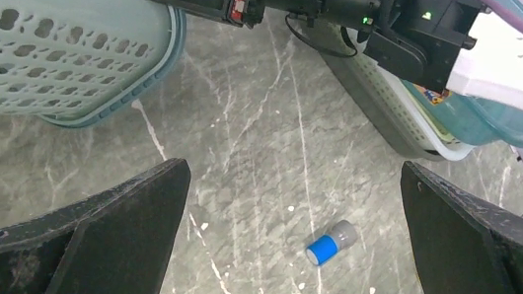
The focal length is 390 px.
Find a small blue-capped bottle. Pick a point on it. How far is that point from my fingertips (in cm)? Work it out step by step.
Where the fingertips would meet: pixel (312, 170), depth ≈ 14.9 cm
Small blue-capped bottle: pixel (341, 237), depth ≈ 49.2 cm
Ahead = object depth - fingertip depth = 49.2 - 14.9 = 34.3 cm
Right of the fingertips ≈ 4.1 cm
Down from the fingertips ≈ 12.8 cm
Straight-line distance = √(ahead² + right² + down²) = √(34.3² + 4.1² + 12.8²) = 36.8 cm
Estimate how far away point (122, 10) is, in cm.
30.5
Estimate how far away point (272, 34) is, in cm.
56.7
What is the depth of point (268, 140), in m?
0.514
